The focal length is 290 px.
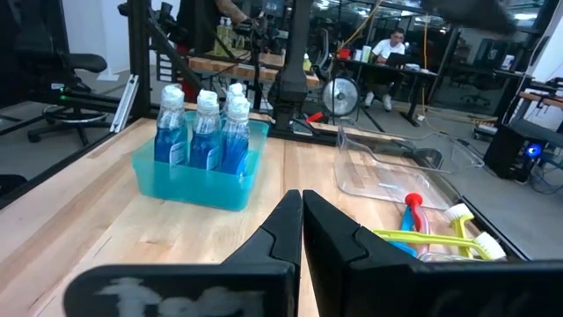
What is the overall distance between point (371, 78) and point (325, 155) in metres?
3.871

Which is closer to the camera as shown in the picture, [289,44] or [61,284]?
[61,284]

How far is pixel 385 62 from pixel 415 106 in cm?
99.0

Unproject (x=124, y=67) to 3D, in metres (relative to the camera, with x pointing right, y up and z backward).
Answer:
(-2.067, 1.204, -3.775)

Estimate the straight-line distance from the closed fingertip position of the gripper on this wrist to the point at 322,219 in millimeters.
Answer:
27

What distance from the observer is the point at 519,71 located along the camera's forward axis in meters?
3.810

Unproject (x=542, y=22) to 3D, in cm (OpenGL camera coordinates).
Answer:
(333.6, 172.9, -362.9)

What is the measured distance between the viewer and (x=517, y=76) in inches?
147.96

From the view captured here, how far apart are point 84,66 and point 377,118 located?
3639 millimetres

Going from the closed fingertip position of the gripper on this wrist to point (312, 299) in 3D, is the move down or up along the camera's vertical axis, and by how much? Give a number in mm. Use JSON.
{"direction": "down", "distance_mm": 143}

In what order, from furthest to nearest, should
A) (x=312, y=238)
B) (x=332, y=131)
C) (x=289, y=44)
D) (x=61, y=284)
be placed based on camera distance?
(x=332, y=131)
(x=289, y=44)
(x=61, y=284)
(x=312, y=238)

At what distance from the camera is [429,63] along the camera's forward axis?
4.130 metres

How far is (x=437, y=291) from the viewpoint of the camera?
3.6 cm

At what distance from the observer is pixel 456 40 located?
13.312 feet

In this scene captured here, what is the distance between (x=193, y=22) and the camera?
5.426 ft

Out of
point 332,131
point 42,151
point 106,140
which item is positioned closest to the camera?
point 106,140

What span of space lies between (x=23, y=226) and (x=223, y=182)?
0.815ft

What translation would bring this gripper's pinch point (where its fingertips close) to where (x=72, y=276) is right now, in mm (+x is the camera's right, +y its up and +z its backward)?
(-231, -107, -192)

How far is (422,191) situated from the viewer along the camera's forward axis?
1.960ft

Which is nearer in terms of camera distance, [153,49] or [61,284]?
[61,284]

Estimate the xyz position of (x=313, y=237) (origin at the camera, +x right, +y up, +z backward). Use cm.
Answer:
(1.0, -2.4, -8.7)

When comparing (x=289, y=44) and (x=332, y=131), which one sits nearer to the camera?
(x=289, y=44)

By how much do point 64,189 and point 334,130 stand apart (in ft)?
2.056

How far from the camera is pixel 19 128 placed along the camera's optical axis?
7.740ft

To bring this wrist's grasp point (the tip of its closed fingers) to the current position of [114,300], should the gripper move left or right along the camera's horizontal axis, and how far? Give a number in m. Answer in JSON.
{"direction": "left", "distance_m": 0.031}

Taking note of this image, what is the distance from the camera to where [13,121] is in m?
2.433

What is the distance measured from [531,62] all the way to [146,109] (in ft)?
15.214
